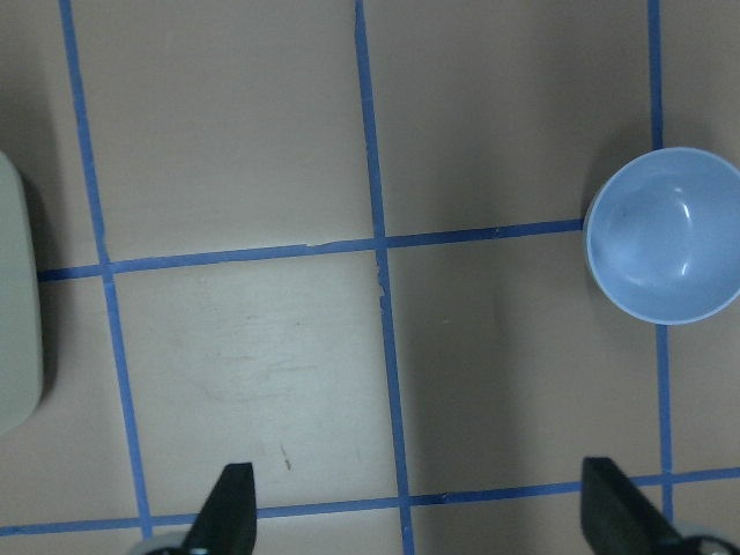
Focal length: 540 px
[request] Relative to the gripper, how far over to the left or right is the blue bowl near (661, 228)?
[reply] About 23.1 cm right, I think.
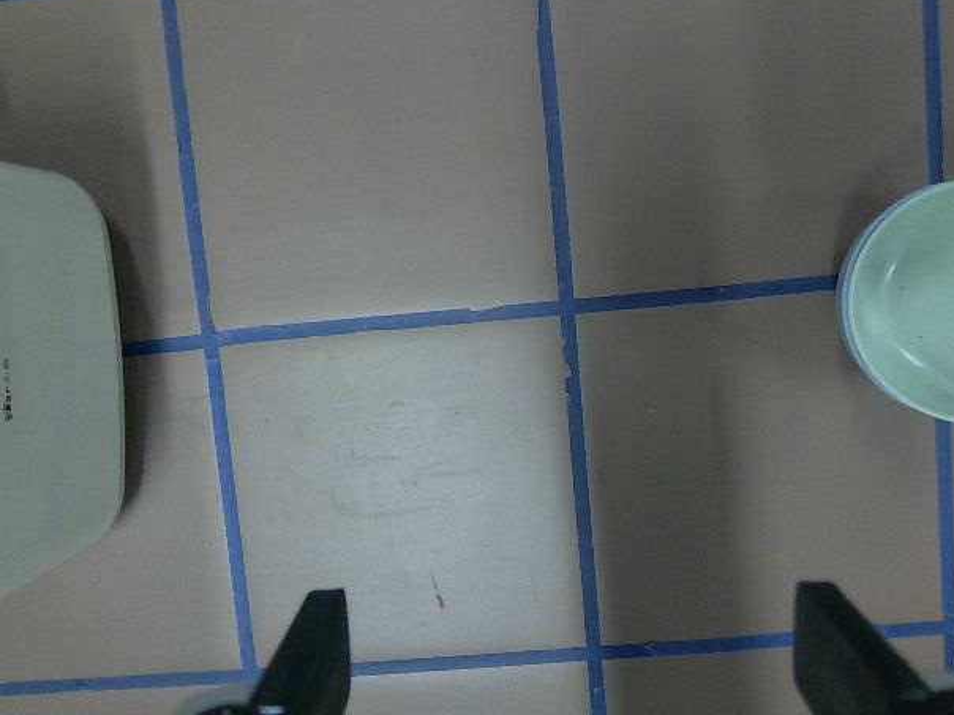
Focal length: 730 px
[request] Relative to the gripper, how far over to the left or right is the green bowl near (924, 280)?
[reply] About 24.8 cm right, I think.
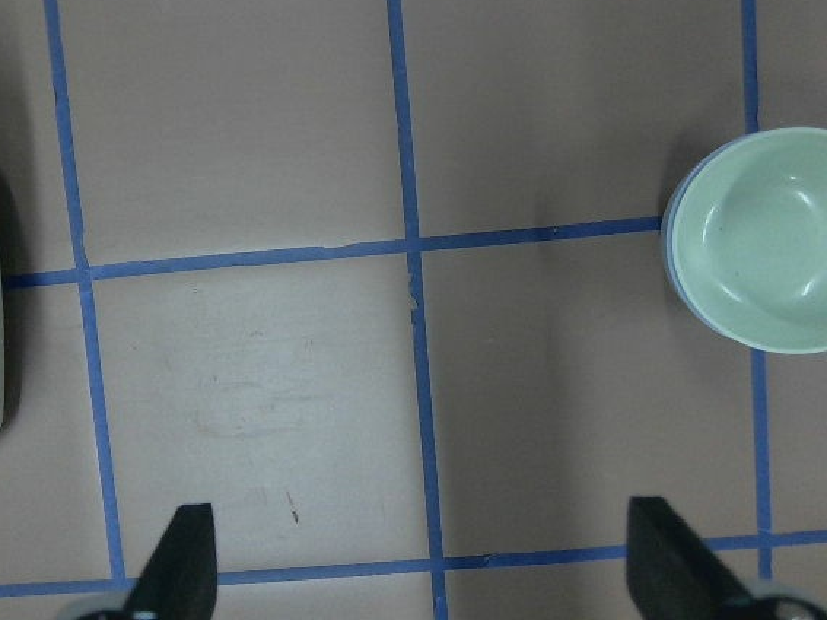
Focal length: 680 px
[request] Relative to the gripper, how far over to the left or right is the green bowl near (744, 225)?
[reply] About 24.7 cm right, I think.
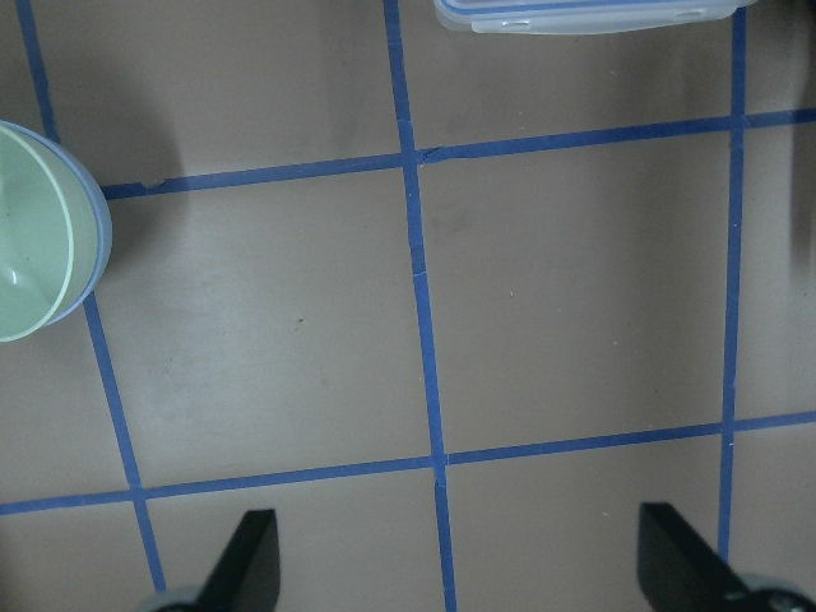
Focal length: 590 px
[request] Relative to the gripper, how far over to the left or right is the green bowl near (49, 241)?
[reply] About 26.6 cm left, I think.
